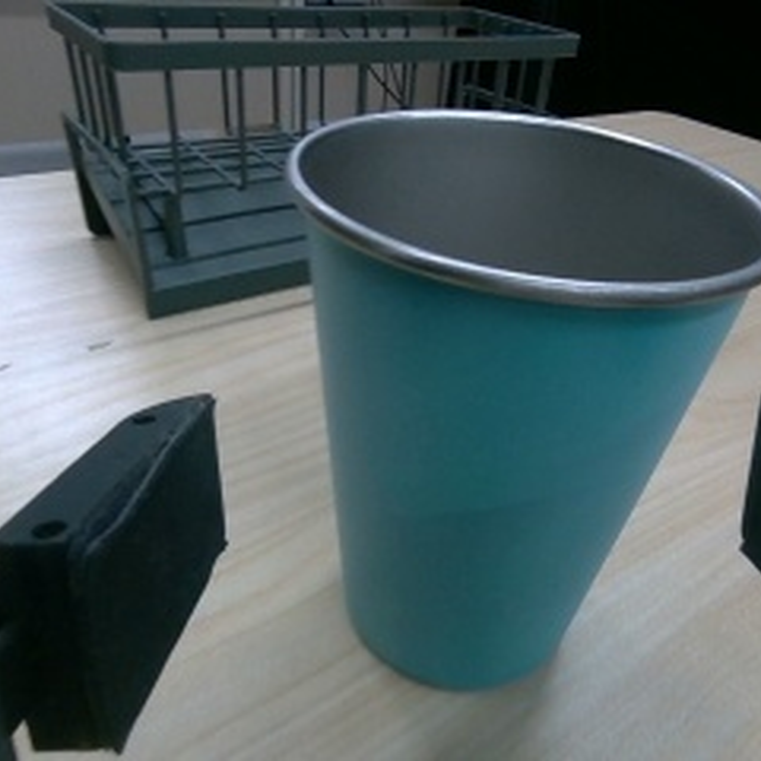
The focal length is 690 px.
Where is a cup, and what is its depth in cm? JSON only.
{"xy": [505, 394], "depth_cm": 10.3}
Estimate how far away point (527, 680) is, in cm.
16.5
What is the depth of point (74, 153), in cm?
31.4
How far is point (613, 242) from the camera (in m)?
0.153
